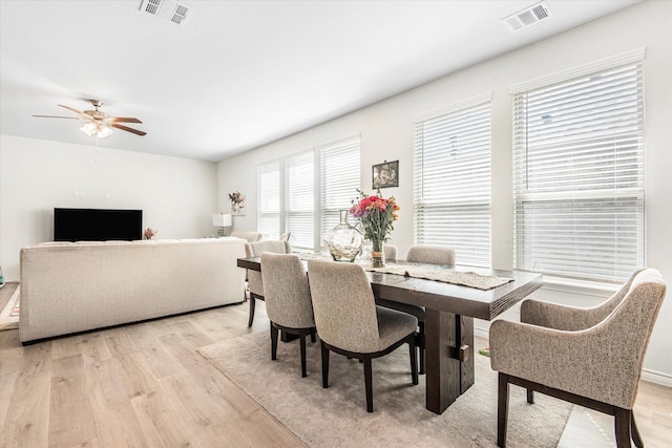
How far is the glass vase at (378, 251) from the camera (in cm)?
241.2
